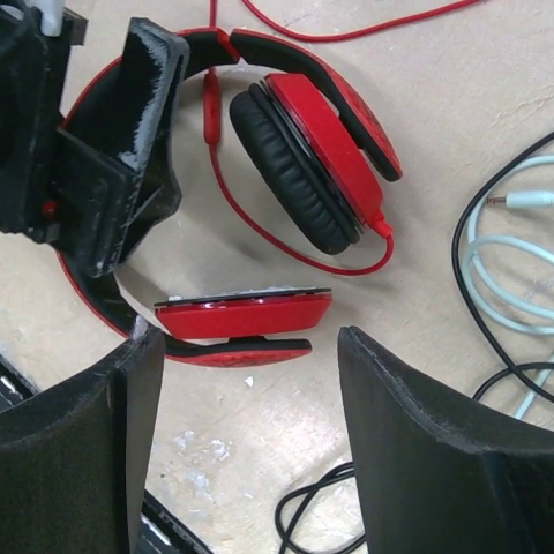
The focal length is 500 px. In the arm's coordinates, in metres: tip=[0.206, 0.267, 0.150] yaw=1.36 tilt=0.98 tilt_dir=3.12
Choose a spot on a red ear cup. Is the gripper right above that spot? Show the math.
Red ear cup: pixel (268, 312)
Where the gripper would land: (299, 328)
Gap right in the picture ≈ -0.011 m
Gap up in the picture ≈ 0.008 m
Picture right, in the arm's axes = (cos(yaw), sin(yaw)) = (cos(1.36), sin(1.36)) = (0.209, 0.978)
Picture up, in the arm's axes = (-sin(yaw), cos(yaw)) = (-0.978, 0.209)
Move = gap right · picture right + gap up · picture up = -0.011 · (0.209, 0.978) + 0.008 · (-0.978, 0.209) = (-0.010, -0.009) m
Target = tip + move = (0.206, 0.267) + (-0.010, -0.009) = (0.196, 0.258) m
Distance to move = √((-0.010)² + (-0.009)²) = 0.013 m
Lined up (within 0.02 m)? 0.013 < 0.02, so yes
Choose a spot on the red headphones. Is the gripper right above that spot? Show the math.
Red headphones: pixel (305, 137)
Where the gripper would land: (299, 328)
Gap right in the picture ≈ 0.006 m
Gap up in the picture ≈ 0.081 m
Picture right, in the arm's axes = (cos(yaw), sin(yaw)) = (cos(1.36), sin(1.36)) = (0.209, 0.978)
Picture up, in the arm's axes = (-sin(yaw), cos(yaw)) = (-0.978, 0.209)
Move = gap right · picture right + gap up · picture up = 0.006 · (0.209, 0.978) + 0.081 · (-0.978, 0.209) = (-0.078, 0.023) m
Target = tip + move = (0.206, 0.267) + (-0.078, 0.023) = (0.128, 0.290) m
Distance to move = √((-0.078)² + 0.023²) = 0.081 m
Lined up (within 0.02 m)? 0.081 ≥ 0.02, so no
